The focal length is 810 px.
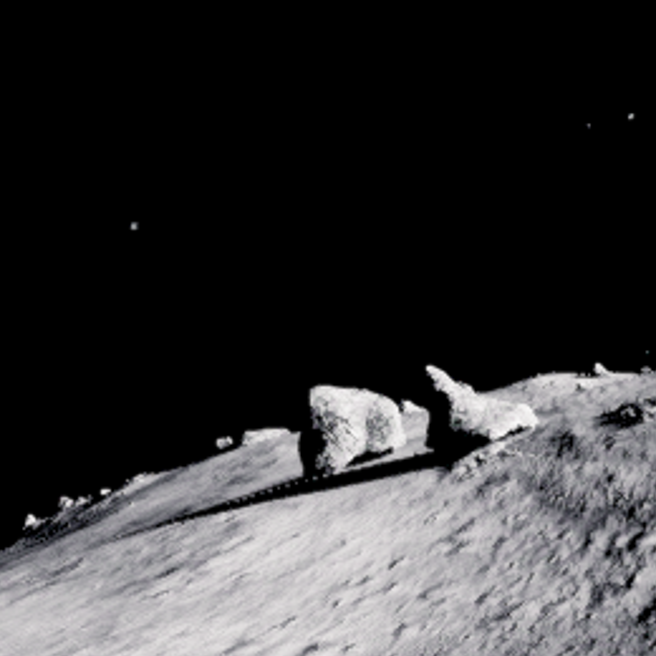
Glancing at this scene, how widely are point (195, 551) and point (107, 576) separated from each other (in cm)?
404

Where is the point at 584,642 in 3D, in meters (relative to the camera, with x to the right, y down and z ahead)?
(6.63, 8.27, 19.82)

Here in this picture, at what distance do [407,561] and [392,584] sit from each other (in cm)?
244

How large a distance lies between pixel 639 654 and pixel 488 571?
38.2 ft

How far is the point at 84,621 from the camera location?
34318mm

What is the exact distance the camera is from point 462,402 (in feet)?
161

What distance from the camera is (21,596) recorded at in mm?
41692

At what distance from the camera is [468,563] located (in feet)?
101

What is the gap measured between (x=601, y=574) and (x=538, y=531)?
6.68m

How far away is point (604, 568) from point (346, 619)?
8.91 meters

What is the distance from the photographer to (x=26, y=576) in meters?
47.8

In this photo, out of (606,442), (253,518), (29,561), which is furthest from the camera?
(29,561)

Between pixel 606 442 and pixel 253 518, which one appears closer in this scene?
pixel 606 442

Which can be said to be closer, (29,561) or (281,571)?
(281,571)

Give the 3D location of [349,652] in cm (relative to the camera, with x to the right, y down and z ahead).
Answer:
(79, 992, 2468)

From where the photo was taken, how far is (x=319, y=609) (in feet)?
97.4

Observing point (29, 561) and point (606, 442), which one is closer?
point (606, 442)

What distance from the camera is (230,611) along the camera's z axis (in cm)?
3179

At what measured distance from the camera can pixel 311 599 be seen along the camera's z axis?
31096 mm

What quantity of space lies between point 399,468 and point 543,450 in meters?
10.7

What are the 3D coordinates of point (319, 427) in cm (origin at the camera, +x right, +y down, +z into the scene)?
(-18, 745, 5967)

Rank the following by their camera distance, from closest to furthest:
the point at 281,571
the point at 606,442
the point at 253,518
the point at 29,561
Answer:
the point at 281,571
the point at 606,442
the point at 253,518
the point at 29,561

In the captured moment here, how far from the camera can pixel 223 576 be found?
1459 inches
